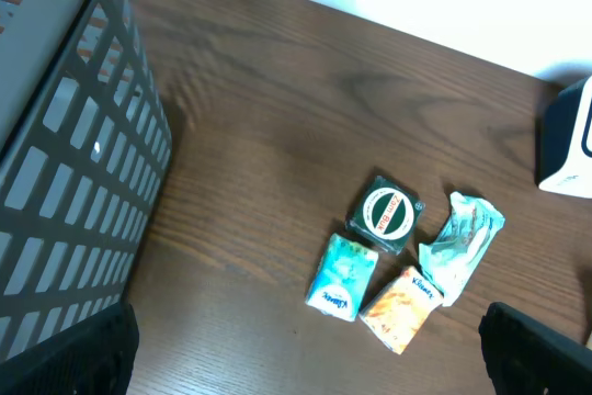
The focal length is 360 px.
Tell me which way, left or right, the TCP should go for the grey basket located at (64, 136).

Left

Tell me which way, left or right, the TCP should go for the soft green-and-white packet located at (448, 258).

Right

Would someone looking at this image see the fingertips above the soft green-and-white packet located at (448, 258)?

No

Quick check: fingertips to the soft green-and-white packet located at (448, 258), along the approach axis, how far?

22.8 cm

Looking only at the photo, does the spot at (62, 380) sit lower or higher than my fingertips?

Lower

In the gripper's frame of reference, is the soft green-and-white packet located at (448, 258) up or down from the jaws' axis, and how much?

14.3 cm down

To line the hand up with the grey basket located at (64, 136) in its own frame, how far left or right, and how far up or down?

11.1 cm left, then 2.6 cm up

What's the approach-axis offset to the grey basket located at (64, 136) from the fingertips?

8.7 cm

